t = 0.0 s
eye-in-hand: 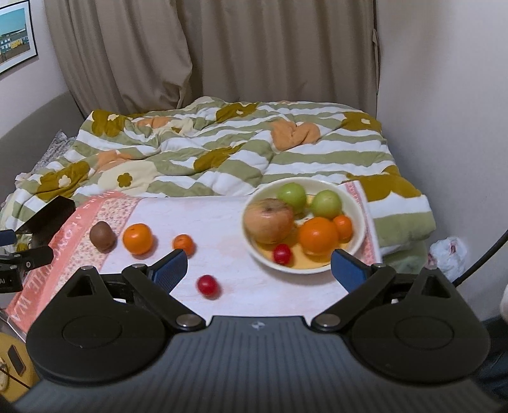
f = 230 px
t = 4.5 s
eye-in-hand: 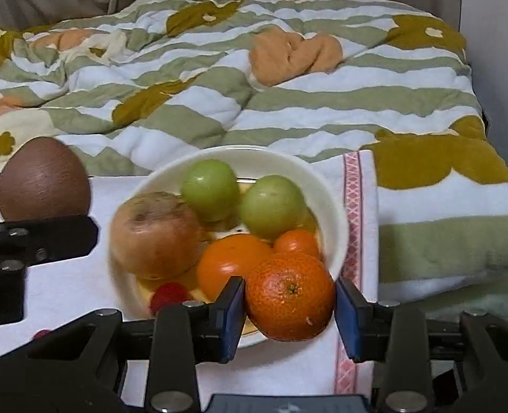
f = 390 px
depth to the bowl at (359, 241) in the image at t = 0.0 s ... 31.3 cm
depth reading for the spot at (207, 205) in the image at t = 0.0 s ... 45.3 cm
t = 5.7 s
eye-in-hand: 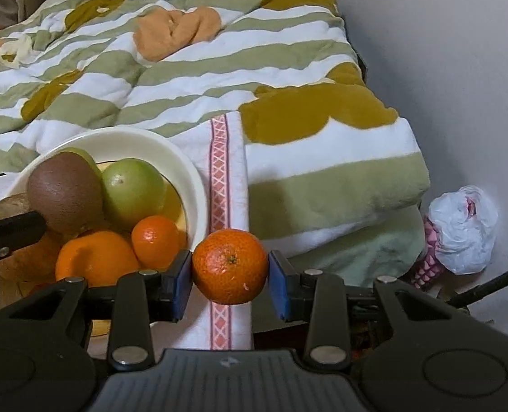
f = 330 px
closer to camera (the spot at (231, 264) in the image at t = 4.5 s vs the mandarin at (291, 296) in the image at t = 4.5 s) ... the mandarin at (291, 296) in the image at t = 4.5 s
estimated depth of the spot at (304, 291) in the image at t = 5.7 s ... 10.4 cm
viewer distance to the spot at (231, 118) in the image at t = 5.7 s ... 32.8 cm
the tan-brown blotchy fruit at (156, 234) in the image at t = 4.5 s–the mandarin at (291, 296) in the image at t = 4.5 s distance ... 17.4 cm
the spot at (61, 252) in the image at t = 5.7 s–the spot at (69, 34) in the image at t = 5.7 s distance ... 96.3 cm
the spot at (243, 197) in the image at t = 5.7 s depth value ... 26.6 cm
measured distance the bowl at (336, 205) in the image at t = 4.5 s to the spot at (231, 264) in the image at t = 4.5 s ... 10.0 cm
